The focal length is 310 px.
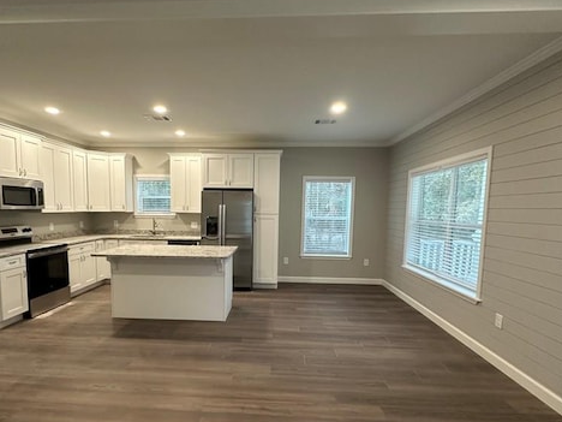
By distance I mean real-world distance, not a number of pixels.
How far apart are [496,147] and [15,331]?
548 centimetres

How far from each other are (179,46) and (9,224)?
3.76 metres

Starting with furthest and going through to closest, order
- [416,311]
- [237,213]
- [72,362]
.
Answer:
[237,213] > [416,311] > [72,362]

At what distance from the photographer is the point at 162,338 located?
127 inches

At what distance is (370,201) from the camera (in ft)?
20.3

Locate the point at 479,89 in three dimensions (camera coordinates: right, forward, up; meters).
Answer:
(2.00, 3.46, 1.21)

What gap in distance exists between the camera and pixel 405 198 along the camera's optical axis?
534 centimetres

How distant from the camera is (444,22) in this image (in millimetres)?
2100

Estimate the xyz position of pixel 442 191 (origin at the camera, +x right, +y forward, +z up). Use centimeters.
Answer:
(210, 430, 22)

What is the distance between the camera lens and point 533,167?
2752 millimetres

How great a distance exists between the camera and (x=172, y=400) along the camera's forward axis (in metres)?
2.15

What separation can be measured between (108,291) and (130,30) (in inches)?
173

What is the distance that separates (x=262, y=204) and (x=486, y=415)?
163 inches

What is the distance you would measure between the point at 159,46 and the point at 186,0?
0.57 meters

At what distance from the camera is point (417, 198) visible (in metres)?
5.00

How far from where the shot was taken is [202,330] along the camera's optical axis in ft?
11.5

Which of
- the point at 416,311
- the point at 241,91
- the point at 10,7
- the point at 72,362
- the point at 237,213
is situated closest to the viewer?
the point at 10,7

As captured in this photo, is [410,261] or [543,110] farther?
[410,261]

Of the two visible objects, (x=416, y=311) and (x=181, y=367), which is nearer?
(x=181, y=367)

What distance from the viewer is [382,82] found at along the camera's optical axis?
3.36 m

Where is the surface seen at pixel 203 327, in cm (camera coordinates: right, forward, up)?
(-94, 357, -142)

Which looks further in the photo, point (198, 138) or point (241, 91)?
point (198, 138)

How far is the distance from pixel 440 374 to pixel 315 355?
1108 mm
